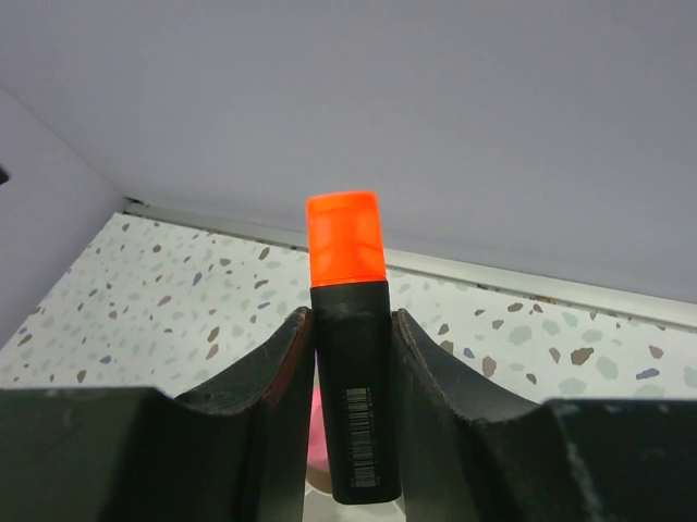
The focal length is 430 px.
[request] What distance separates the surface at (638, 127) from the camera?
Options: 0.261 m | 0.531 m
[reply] 0.261 m
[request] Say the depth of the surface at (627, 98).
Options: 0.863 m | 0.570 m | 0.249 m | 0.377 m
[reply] 0.249 m
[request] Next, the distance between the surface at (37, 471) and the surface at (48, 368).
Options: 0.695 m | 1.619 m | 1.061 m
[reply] 0.695 m
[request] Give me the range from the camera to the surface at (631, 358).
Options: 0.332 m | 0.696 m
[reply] 0.332 m
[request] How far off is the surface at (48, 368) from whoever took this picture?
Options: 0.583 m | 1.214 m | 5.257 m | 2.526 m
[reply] 0.583 m
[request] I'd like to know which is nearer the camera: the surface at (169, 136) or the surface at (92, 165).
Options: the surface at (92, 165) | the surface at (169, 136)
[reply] the surface at (169, 136)
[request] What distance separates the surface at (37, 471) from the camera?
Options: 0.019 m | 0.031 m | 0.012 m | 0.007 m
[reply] 0.031 m
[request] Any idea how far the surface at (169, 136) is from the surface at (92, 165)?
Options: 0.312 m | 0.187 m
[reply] 0.312 m
